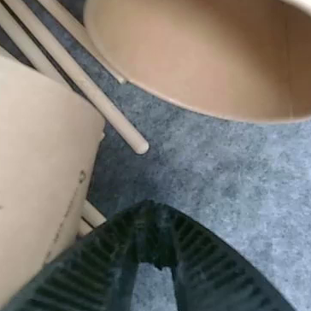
Compute the depth of pixel (39, 46) in camera coordinates.
Answer:
14.7 cm
Find the distance between the open cup @ (232, 29) and the camera.
Answer:
13.2 cm
How far from pixel (215, 238) is the open cup @ (232, 29)?
Answer:
7.2 cm
Which one is closer to the lens, pixel (215, 238) or pixel (32, 307), in this image?
Answer:
pixel (32, 307)
Figure out whether pixel (44, 271) or pixel (309, 234) is nearer the camera.
Answer:
pixel (44, 271)
